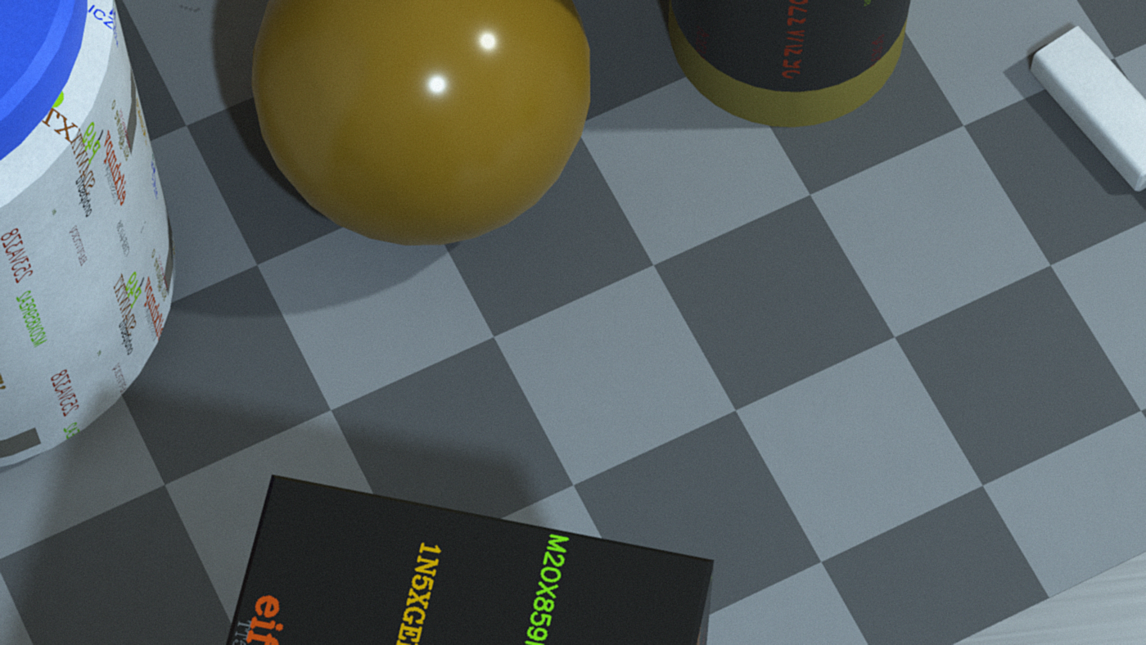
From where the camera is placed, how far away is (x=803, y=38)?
0.66 m

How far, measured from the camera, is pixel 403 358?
2.198ft

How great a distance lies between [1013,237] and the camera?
681mm

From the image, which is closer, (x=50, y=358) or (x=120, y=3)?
(x=50, y=358)

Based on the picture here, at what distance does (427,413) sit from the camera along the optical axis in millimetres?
665

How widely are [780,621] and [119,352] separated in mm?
138

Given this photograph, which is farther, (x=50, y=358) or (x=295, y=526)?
(x=50, y=358)

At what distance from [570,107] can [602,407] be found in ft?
0.20

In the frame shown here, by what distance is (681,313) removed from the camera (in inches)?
26.53

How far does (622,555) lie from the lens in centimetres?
49.6

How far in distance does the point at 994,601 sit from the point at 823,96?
0.11 metres

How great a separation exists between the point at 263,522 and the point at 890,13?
0.723ft

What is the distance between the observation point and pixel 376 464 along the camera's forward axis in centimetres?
66.0

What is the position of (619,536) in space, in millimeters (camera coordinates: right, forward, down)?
(9, 653, 42)

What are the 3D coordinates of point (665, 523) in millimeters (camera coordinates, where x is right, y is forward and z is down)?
(18, 654, 39)

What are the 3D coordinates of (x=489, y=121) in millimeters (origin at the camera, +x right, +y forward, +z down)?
(-16, 631, -38)

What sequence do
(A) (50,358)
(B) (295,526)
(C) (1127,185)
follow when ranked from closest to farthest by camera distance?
(B) (295,526) → (A) (50,358) → (C) (1127,185)

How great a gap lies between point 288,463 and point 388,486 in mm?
20

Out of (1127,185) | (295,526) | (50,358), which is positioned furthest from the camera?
(1127,185)

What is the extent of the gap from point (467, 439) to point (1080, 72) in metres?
0.15

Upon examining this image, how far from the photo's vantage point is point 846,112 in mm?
692

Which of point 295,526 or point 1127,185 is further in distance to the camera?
point 1127,185

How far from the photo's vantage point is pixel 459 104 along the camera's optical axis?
0.63 metres
